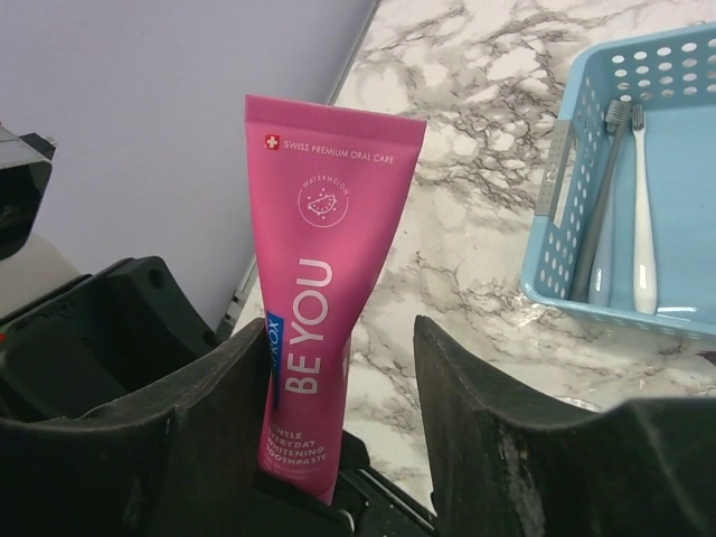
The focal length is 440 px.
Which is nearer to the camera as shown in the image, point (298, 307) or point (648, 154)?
point (298, 307)

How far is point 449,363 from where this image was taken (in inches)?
3.93

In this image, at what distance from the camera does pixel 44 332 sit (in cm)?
12.4

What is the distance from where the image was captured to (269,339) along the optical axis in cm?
13.0

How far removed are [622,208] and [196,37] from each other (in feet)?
1.758

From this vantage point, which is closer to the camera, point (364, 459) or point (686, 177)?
point (364, 459)

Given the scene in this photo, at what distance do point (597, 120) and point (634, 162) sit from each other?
4.8 centimetres

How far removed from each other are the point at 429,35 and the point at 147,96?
14.63 inches

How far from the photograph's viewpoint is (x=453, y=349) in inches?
4.31

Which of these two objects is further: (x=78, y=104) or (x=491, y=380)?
(x=78, y=104)

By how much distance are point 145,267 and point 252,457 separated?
0.091 metres

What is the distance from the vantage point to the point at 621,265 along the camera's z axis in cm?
35.2

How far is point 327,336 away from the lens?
0.405ft

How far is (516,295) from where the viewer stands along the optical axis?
0.400 m

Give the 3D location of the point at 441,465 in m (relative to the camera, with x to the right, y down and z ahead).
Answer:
(0.018, 0.044, 0.098)

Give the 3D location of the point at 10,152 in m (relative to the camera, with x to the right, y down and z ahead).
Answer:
(-0.100, -0.034, 0.123)

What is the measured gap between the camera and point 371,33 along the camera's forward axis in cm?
65.6
